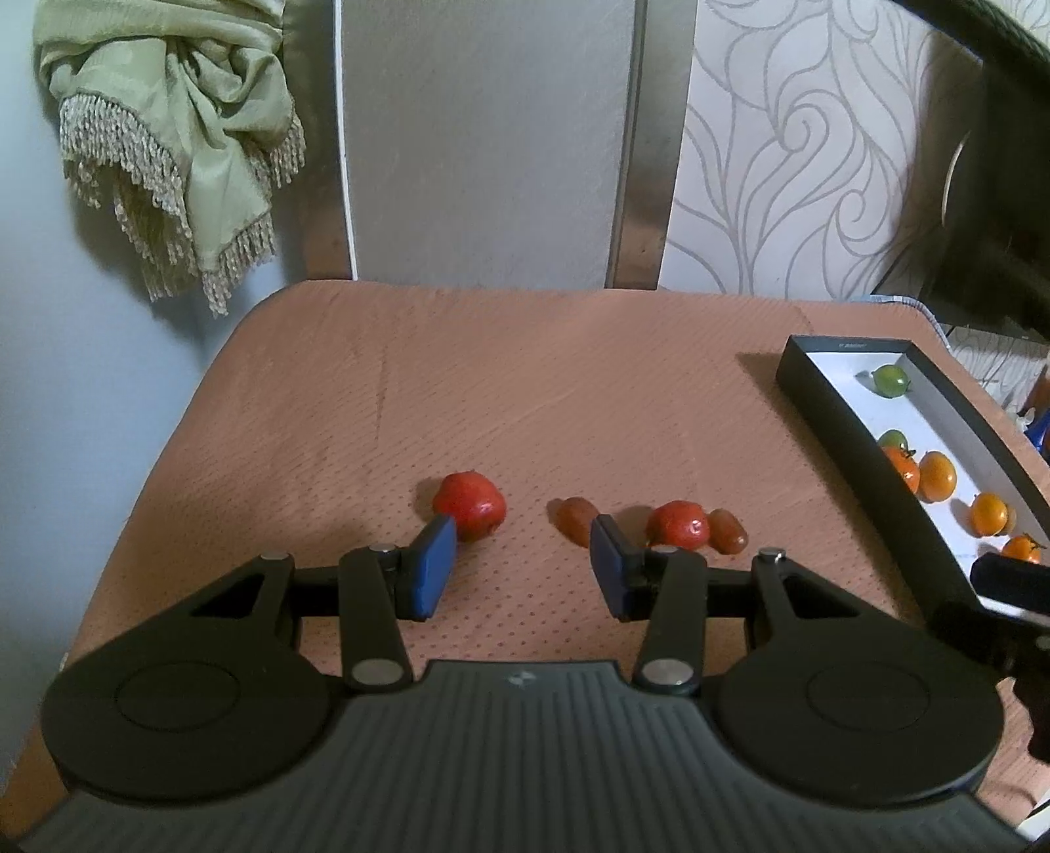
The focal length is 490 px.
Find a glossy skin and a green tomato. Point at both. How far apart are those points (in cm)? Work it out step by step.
Glossy skin: at (468, 496), depth ≈ 23.1 cm
Green tomato: at (891, 380), depth ≈ 34.7 cm
Offset across the image ≈ 36.0 cm
Depth offset = 34.7 - 23.1 = 11.6 cm
Distance = √(offset across the image² + depth offset²) = √(36.0² + 11.6²) = 37.8 cm
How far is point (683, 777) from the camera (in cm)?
4.2
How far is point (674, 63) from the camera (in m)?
0.36
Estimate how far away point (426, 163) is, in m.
0.42
